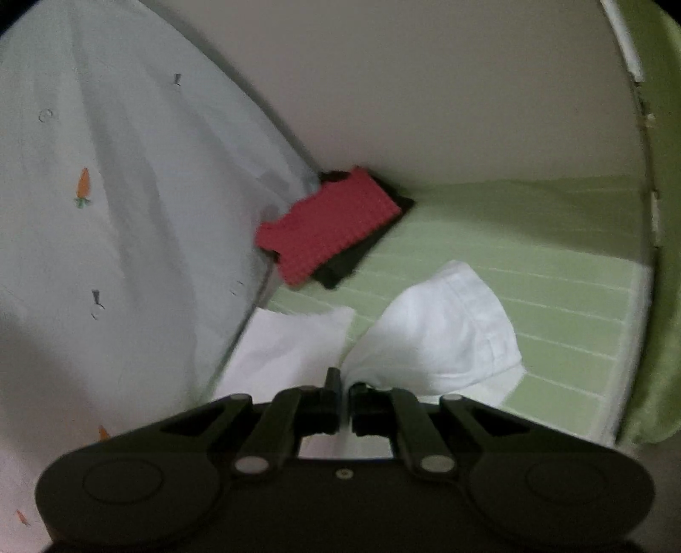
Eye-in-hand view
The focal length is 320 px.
**Question:** Looking at this photo, what's the depth of the mat at pixel (565, 298)?
1. 49.6 inches
2. 5.0 inches
3. 23.1 inches
4. 10.8 inches
**Answer:** 4

**Question:** Looking at this photo, what's the depth of the carrot-print sheet at pixel (106, 212)?
1. 32.3 inches
2. 59.7 inches
3. 17.5 inches
4. 110.3 inches
**Answer:** 3

**Question:** Looking at this photo, what's the depth of the surface at (211, 112)?
1. 43.3 inches
2. 10.2 inches
3. 21.0 inches
4. 4.9 inches
**Answer:** 3

